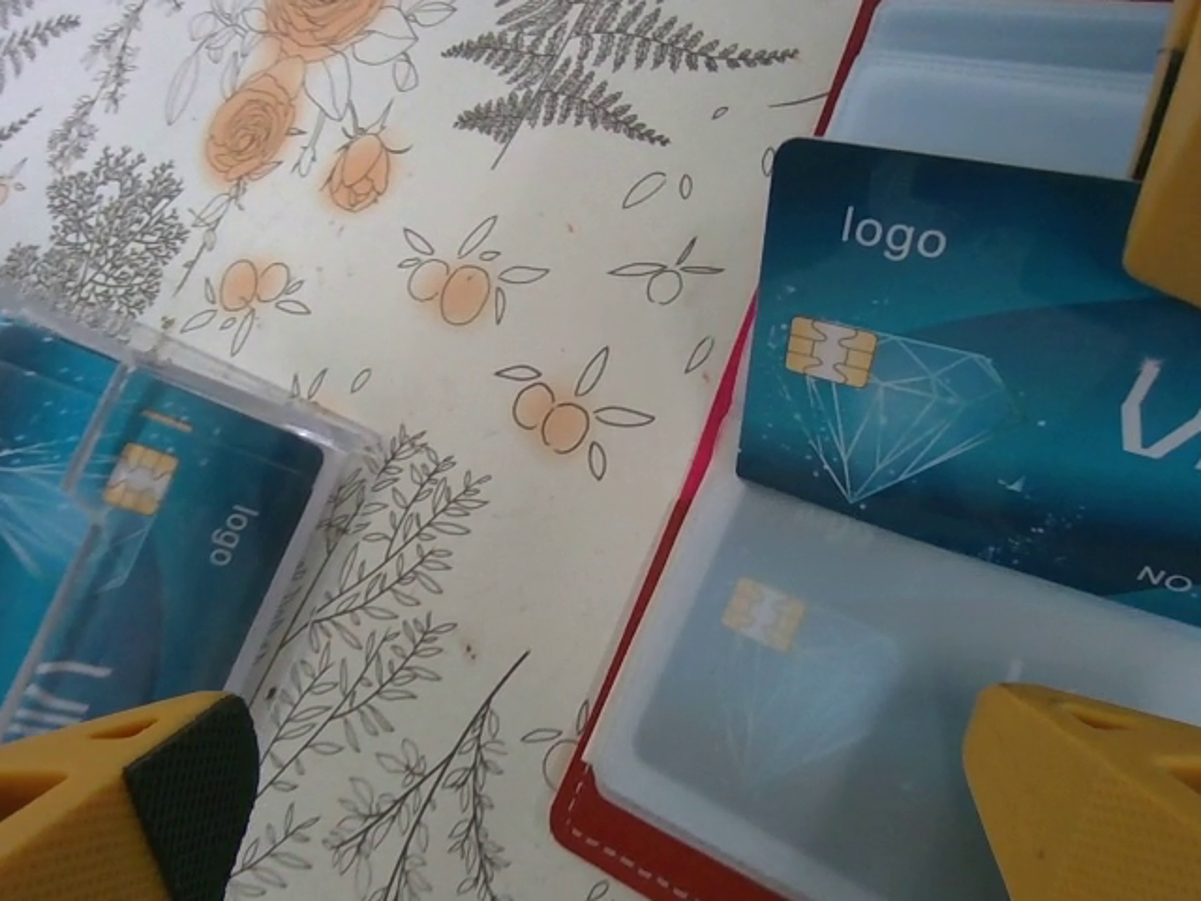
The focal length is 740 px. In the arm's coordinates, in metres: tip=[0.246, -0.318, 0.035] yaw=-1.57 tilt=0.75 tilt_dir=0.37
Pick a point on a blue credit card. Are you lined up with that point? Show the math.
Blue credit card: pixel (957, 404)
Where the gripper would land if it went straight down: (650, 710)
Error right in the picture ≈ 0.045 m
Error up in the picture ≈ 0.039 m
Picture right, in the arm's axes = (cos(yaw), sin(yaw)) = (cos(-1.57), sin(-1.57)) = (0.001, -1.000)
Picture up, in the arm's axes = (-sin(yaw), cos(yaw)) = (1.000, 0.001)
Move = error right × picture right + error up × picture up = 0.045 × (0.001, -1.000) + 0.039 × (1.000, 0.001) = (0.039, -0.045) m
Target = tip + move = (0.246, -0.318) + (0.039, -0.045) = (0.285, -0.363) m
Length of the move = √(0.039² + (-0.045)²) = 0.060 m
Lined up (within 0.02 m)? 0.060 ≥ 0.02, so no
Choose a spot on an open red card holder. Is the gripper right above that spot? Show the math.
Open red card holder: pixel (646, 855)
Where the gripper would land if it went straight down: (650, 710)
Error right in the picture ≈ -0.003 m
Error up in the picture ≈ -0.022 m
Picture right, in the arm's axes = (cos(yaw), sin(yaw)) = (cos(-1.57), sin(-1.57)) = (0.001, -1.000)
Picture up, in the arm's axes = (-sin(yaw), cos(yaw)) = (1.000, 0.001)
Move = error right × picture right + error up × picture up = -0.003 × (0.001, -1.000) + (-0.022) × (1.000, 0.001) = (-0.022, 0.003) m
Target = tip + move = (0.246, -0.318) + (-0.022, 0.003) = (0.224, -0.315) m
Length of the move = √((-0.022)² + 0.003²) = 0.022 m
Lined up (within 0.02 m)? 0.022 ≥ 0.02, so no
